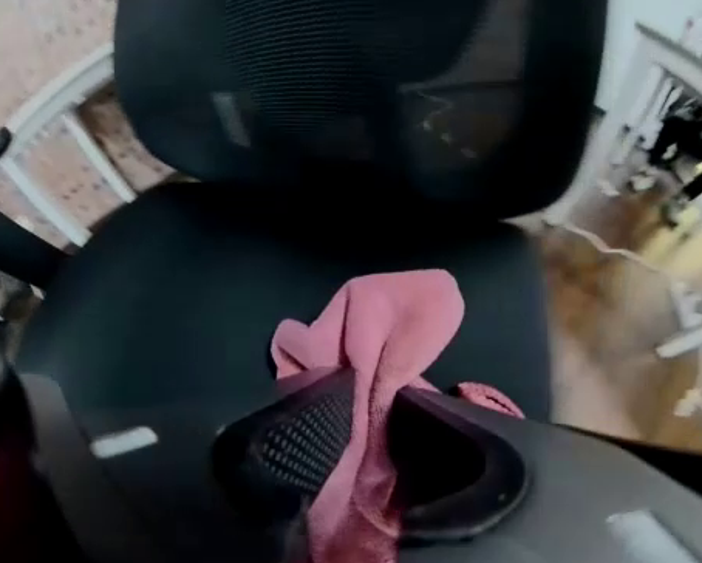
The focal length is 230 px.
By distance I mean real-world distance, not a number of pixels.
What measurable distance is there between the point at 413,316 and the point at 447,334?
1.9cm

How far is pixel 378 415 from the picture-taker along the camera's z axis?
0.337ft

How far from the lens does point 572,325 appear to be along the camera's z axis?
536 millimetres

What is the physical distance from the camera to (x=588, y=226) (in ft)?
2.204

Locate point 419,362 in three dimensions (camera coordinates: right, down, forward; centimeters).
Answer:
(3.2, 3.9, 10.5)

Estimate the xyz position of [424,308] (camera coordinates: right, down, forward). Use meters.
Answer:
(0.036, 0.014, 0.112)

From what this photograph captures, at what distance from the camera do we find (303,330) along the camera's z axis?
0.416ft

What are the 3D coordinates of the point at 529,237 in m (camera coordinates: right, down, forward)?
(0.142, -0.033, 0.153)

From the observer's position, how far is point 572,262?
621mm

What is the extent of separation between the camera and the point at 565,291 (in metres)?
0.585

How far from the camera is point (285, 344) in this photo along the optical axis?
0.129m

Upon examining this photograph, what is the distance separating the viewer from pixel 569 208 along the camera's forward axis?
23.65 inches

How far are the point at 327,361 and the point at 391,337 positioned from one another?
0.036 metres

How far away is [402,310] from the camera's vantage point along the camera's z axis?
11.4cm
